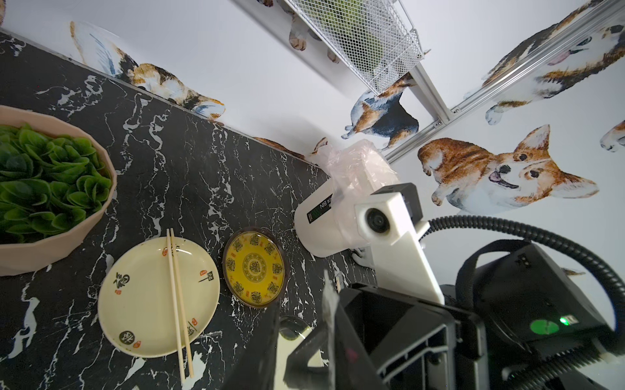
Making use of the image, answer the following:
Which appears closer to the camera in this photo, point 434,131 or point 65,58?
point 65,58

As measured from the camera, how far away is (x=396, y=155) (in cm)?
89.1

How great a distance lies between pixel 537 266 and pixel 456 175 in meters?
0.69

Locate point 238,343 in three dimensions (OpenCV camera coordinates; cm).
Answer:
(-10.9, 23.3, 35.4)

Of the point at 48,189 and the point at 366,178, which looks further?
the point at 366,178

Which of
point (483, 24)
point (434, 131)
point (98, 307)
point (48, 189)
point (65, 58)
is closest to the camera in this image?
point (48, 189)

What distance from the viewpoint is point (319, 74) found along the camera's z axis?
56.9cm

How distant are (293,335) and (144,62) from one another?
1.972 ft

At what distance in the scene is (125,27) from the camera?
407 mm

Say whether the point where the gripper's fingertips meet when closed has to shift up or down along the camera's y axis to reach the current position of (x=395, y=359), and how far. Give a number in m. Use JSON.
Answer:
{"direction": "down", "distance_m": 0.029}

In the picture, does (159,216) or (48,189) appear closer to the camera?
(48,189)

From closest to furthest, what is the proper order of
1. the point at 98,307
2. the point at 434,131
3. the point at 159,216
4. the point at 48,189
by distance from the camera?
the point at 48,189
the point at 98,307
the point at 159,216
the point at 434,131

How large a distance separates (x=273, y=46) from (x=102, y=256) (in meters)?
0.48

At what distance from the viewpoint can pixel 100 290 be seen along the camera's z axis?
0.26 m

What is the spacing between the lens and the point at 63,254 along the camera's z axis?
24.7 cm

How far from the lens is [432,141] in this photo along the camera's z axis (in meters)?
0.82

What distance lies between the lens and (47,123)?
224 millimetres

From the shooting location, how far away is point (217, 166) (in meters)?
0.50

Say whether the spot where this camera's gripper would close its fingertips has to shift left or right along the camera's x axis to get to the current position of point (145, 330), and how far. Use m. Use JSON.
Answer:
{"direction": "left", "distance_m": 0.206}

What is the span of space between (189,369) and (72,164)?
10.40 inches

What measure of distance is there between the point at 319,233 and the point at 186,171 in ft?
1.03

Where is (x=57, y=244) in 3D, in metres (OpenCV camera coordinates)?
(-0.236, 0.048, 0.207)

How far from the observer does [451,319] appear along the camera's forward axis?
4.98 inches

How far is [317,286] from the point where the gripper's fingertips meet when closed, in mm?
467

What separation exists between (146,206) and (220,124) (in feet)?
1.00

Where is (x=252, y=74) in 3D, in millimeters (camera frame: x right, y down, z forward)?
(-129, -264, 530)

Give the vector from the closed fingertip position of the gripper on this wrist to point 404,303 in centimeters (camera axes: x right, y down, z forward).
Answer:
(6.5, 2.0, 5.0)
